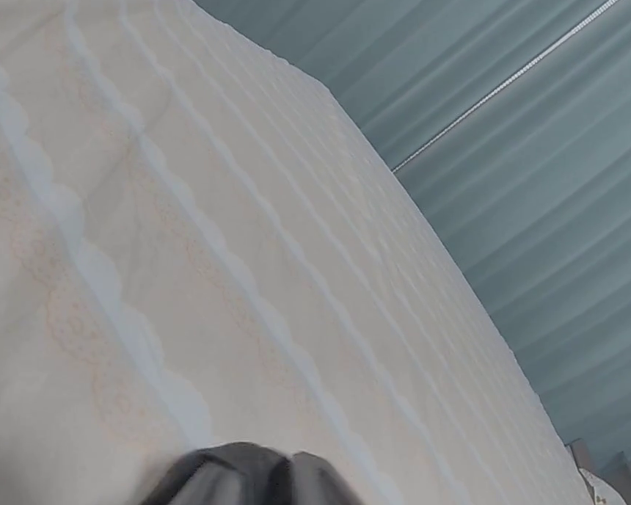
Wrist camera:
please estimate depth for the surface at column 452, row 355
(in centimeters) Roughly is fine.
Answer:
46 centimeters.
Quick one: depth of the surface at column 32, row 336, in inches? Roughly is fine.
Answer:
4 inches.
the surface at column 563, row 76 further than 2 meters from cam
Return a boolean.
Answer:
False
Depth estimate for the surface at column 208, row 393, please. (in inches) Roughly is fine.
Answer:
5 inches.
